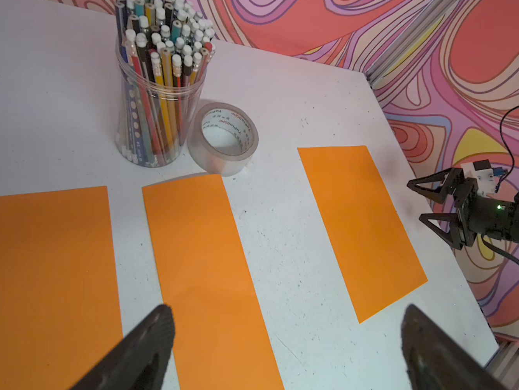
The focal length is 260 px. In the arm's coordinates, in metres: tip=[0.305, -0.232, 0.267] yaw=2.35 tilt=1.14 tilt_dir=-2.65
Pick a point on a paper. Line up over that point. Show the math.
Paper: at (226, 364)
Where the gripper would land: (162, 345)
Error right in the image ≈ 0.072 m
Error up in the image ≈ -0.016 m
Image right, in the arm's axes = (cos(yaw), sin(yaw)) = (cos(2.35), sin(2.35)) = (-0.703, 0.711)
Image up, in the arm's axes = (-sin(yaw), cos(yaw)) = (-0.711, -0.703)
Move = error right * image right + error up * image up = 0.072 * (-0.703, 0.711) + (-0.016) * (-0.711, -0.703) = (-0.039, 0.062) m
New position = tip + move = (0.305, -0.232) + (-0.039, 0.062) = (0.266, -0.170) m
Length of the move = sqrt((-0.039)^2 + 0.062^2) = 0.073 m
Lined up before moving (within 0.02 m)? 0.073 >= 0.02, so no
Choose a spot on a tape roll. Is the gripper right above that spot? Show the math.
Tape roll: at (223, 138)
Where the gripper would land: (162, 345)
Error right in the image ≈ 0.029 m
Error up in the image ≈ 0.270 m
Image right, in the arm's axes = (cos(yaw), sin(yaw)) = (cos(2.35), sin(2.35)) = (-0.703, 0.711)
Image up, in the arm's axes = (-sin(yaw), cos(yaw)) = (-0.711, -0.703)
Move = error right * image right + error up * image up = 0.029 * (-0.703, 0.711) + 0.270 * (-0.711, -0.703) = (-0.212, -0.169) m
New position = tip + move = (0.305, -0.232) + (-0.212, -0.169) = (0.093, -0.401) m
Length of the move = sqrt((-0.212)^2 + (-0.169)^2) = 0.271 m
Lined up (within 0.02 m)? 0.271 >= 0.02, so no
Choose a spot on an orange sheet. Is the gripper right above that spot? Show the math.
Orange sheet: at (374, 250)
Where the gripper would land: (162, 345)
Error right in the image ≈ 0.334 m
Error up in the image ≈ 0.143 m
Image right, in the arm's axes = (cos(yaw), sin(yaw)) = (cos(2.35), sin(2.35)) = (-0.703, 0.711)
Image up, in the arm's axes = (-sin(yaw), cos(yaw)) = (-0.711, -0.703)
Move = error right * image right + error up * image up = 0.334 * (-0.703, 0.711) + 0.143 * (-0.711, -0.703) = (-0.336, 0.137) m
New position = tip + move = (0.305, -0.232) + (-0.336, 0.137) = (-0.031, -0.095) m
Length of the move = sqrt((-0.336)^2 + 0.137^2) = 0.363 m
Lined up (within 0.02 m)? 0.363 >= 0.02, so no
